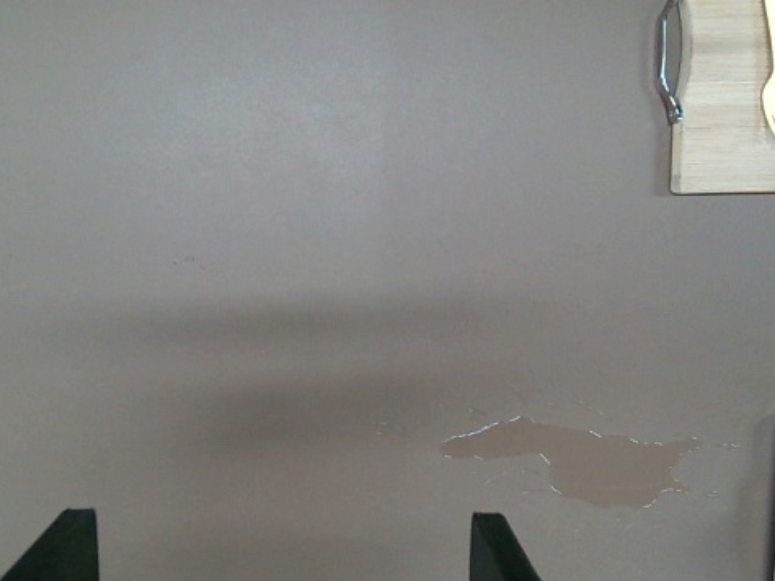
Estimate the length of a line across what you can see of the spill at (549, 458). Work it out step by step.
True size ≈ 21.7 cm
Opposite edges: (443, 445), (671, 475)
Size in pixels = √((671 − 443)² + (475 − 445)²) = 230 px
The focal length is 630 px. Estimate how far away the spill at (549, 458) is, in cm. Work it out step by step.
Distance from the camera = focal length × true size / size in pixels = 630 × 21.7 / 230 = 59.4 cm
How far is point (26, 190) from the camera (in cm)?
52.7
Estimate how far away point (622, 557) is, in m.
0.593
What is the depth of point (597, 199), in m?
0.544
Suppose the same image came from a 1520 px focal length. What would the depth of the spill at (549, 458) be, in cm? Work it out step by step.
Distance from the camera = focal length × true size / size in pixels = 1520 × 21.7 / 230 = 143.4 cm
